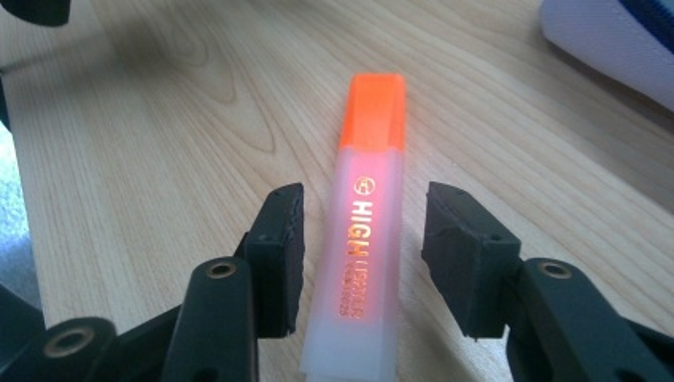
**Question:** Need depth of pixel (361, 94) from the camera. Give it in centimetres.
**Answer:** 13.6 cm

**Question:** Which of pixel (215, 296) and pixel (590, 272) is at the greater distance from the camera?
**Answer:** Pixel (590, 272)

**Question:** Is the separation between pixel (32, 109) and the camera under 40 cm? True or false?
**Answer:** True

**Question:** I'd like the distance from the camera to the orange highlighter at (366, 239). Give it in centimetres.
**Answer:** 10.5 cm

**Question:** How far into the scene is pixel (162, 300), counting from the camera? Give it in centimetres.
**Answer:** 11.7 cm

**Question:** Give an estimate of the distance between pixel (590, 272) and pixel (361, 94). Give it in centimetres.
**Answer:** 9.8 cm

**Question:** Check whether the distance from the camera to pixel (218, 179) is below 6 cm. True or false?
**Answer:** False

